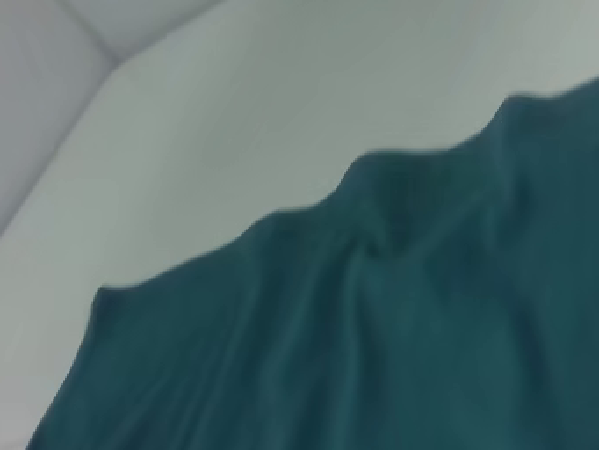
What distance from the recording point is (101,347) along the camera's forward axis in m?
0.725

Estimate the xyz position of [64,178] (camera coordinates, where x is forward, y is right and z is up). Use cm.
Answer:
(108.7, -24.0, 4.8)

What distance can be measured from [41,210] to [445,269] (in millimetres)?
644

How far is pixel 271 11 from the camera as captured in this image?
1002 mm

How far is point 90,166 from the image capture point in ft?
3.459

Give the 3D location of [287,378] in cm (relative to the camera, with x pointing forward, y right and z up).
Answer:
(53.9, -0.6, -7.8)

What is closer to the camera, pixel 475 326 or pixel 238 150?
pixel 475 326

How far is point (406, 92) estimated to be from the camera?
27.13 inches

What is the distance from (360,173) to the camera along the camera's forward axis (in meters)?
0.617

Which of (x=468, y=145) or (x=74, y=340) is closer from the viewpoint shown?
(x=468, y=145)

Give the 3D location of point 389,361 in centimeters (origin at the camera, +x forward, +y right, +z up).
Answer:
(49.1, 4.1, -6.3)

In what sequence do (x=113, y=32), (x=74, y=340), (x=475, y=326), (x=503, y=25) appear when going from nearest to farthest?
(x=475, y=326), (x=503, y=25), (x=74, y=340), (x=113, y=32)

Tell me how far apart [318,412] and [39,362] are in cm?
35.9

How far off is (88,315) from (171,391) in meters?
0.199

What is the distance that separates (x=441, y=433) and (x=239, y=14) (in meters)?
0.699

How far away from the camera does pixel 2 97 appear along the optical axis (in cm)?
113.3

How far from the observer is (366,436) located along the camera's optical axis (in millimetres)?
464

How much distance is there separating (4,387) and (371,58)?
0.369m

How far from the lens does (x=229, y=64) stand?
3.205 ft

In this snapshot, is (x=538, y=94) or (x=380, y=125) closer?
(x=538, y=94)

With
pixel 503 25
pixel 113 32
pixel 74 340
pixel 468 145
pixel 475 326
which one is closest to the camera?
pixel 475 326

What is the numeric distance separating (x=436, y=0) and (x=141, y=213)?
0.960ft

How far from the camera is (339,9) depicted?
883 millimetres
